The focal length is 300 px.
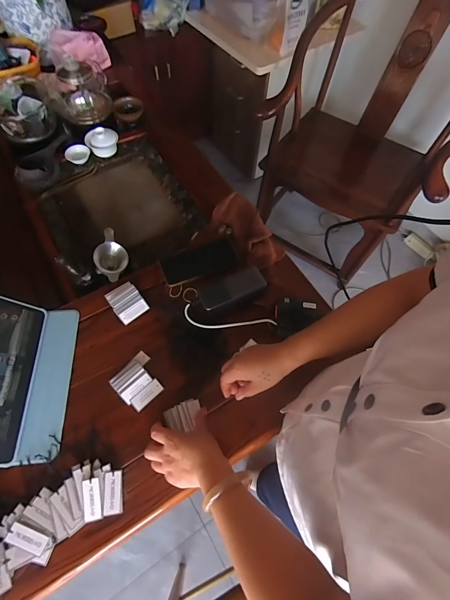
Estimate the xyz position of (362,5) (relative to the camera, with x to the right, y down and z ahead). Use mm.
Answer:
(489, -1046, 1068)

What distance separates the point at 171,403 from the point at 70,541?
0.240m

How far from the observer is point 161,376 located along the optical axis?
554mm

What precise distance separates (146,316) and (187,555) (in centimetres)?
95.4

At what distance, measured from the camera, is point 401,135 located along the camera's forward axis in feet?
4.294

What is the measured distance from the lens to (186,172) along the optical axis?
0.837 metres

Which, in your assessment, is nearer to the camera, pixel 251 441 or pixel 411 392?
pixel 411 392

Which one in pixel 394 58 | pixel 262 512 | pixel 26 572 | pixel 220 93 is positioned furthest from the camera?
pixel 220 93

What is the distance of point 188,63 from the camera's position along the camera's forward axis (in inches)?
57.28

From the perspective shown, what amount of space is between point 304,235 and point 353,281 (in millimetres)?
355

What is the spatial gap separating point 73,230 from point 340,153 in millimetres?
1110

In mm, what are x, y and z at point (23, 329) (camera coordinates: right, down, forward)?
(-376, 54, 561)

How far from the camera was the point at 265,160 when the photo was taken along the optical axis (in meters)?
1.189

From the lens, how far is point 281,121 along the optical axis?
3.932ft

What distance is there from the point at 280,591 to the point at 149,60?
1956 mm

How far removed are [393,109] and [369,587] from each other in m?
1.677

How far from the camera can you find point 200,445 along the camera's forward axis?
0.433m

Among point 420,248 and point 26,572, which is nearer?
point 26,572

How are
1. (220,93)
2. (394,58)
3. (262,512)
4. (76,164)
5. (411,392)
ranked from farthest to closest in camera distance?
(220,93) > (394,58) > (76,164) > (262,512) > (411,392)

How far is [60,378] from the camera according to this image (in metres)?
0.548

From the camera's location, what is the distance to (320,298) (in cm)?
62.5

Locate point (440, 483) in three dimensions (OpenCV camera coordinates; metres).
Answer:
(0.118, 0.100, 0.164)

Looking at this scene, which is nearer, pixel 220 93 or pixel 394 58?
pixel 394 58
